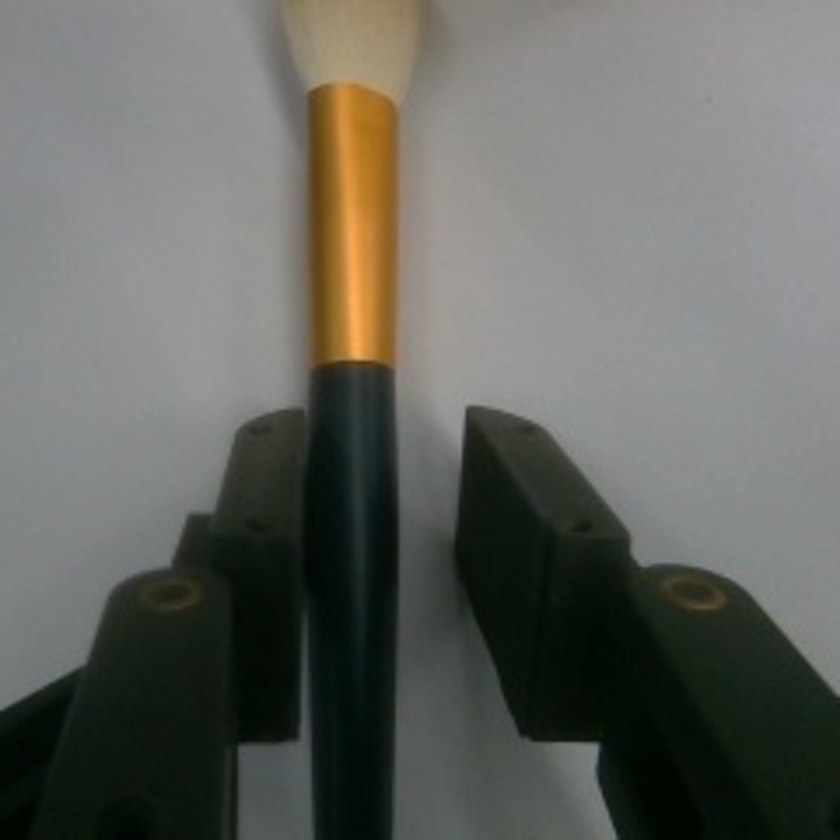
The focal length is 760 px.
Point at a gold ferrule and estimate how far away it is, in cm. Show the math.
Pixel: (355, 113)
Edges: (313, 225), (397, 225)
Span in pixels = 397 - 313 = 84 px
Real span: about 1.1 cm
Distance from the camera = focal length * real span / span in pixels = 760 * 1.1 / 84 = 10.0 cm
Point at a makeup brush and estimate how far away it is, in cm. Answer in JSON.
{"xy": [355, 36], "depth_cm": 10.4}
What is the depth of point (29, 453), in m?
0.118
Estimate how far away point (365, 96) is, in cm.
10.1
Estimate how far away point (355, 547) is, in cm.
8.8
